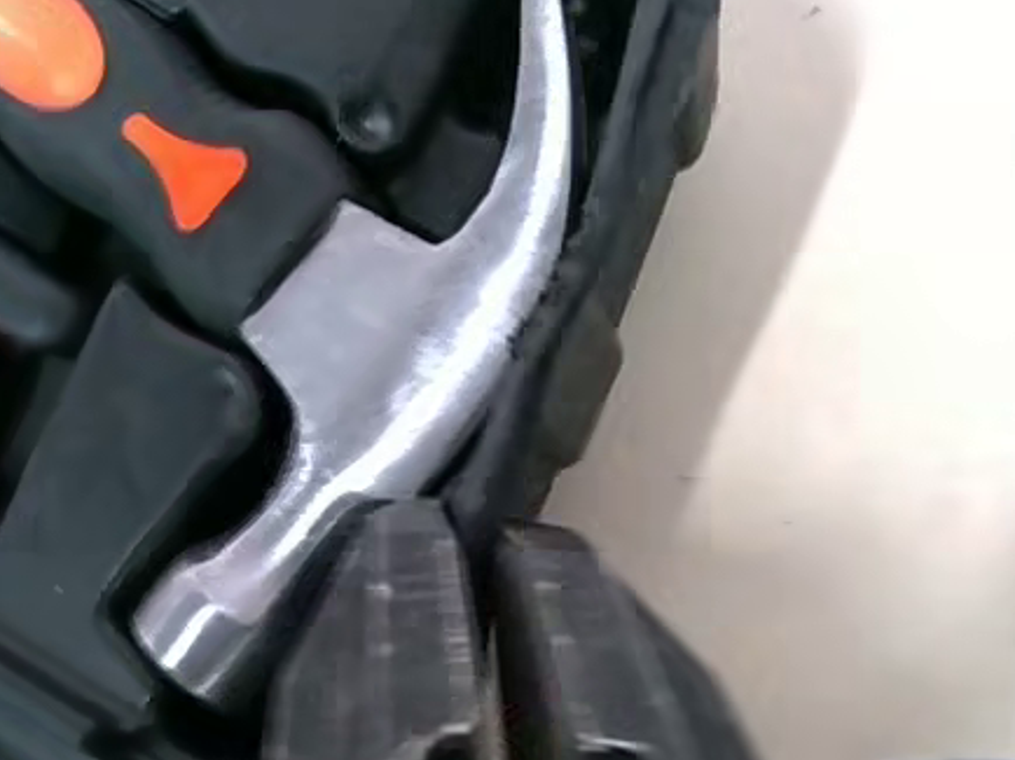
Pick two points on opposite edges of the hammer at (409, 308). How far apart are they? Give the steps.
True span ≈ 8.1 cm
Edge pixels: (145, 653), (572, 96)
Span in the image = sqrt((572 - 145)^2 + (653 - 96)^2) = 702 px
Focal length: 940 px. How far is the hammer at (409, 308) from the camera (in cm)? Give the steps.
Depth = focal length * true span / span in the image = 940 * 8.1 / 702 = 10.8 cm
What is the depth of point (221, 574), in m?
0.117
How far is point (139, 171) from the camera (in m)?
0.131
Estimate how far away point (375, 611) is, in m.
0.067
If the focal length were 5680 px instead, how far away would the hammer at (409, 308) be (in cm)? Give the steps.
Depth = focal length * true span / span in the image = 5680 * 8.1 / 702 = 65.5 cm
